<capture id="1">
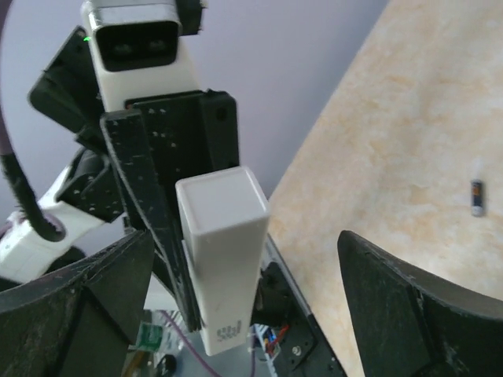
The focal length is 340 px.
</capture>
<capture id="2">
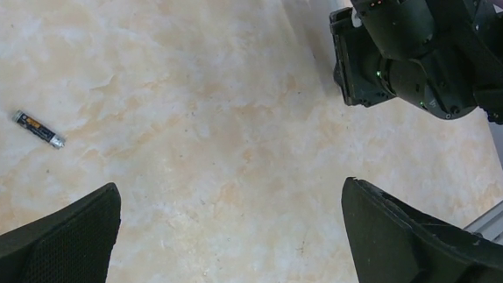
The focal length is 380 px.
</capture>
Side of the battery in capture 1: right.
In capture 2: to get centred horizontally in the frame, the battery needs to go right.
